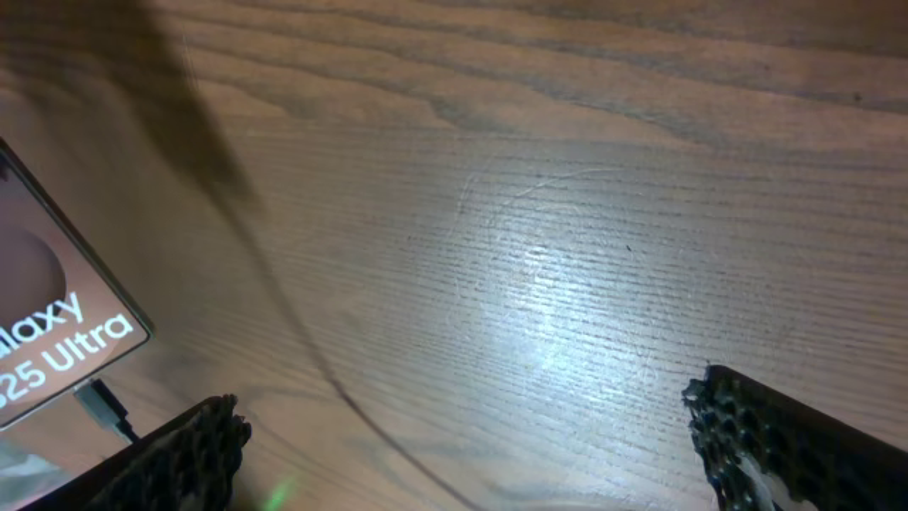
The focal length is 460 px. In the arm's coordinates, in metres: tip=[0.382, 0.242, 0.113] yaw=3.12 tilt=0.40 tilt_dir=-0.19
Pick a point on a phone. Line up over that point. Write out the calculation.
Phone: at (74, 324)
Where the gripper would land: (561, 241)
Error right in the picture ≈ -0.200 m
Error up in the picture ≈ -0.038 m
Picture right, in the arm's axes = (cos(yaw), sin(yaw)) = (cos(3.12), sin(3.12)) = (-1.000, 0.022)
Picture up, in the arm's axes = (-sin(yaw), cos(yaw)) = (-0.022, -1.000)
Move = error right × picture right + error up × picture up = -0.200 × (-1.000, 0.022) + (-0.038) × (-0.022, -1.000) = (0.201, 0.034) m
Target = tip + move = (0.382, 0.242) + (0.201, 0.034) = (0.583, 0.276) m
Distance to move = √(0.201² + 0.034²) = 0.204 m
Already lined up (within 0.02 m)? 0.204 ≥ 0.02, so no
